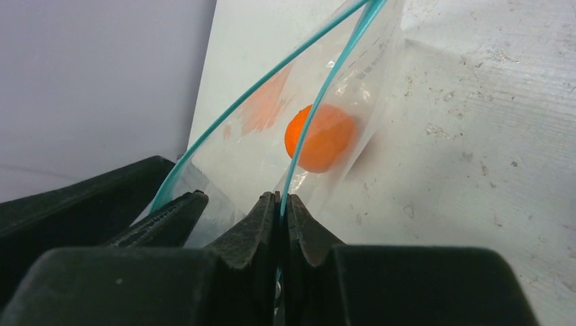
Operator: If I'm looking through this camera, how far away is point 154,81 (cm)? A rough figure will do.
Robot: 56
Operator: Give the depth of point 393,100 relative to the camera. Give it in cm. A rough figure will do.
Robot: 30
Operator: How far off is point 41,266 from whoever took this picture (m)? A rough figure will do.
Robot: 0.03
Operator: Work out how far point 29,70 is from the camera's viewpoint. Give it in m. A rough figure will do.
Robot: 0.44
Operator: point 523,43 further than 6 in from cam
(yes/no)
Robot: yes
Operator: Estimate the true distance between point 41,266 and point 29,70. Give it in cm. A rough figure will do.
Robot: 56
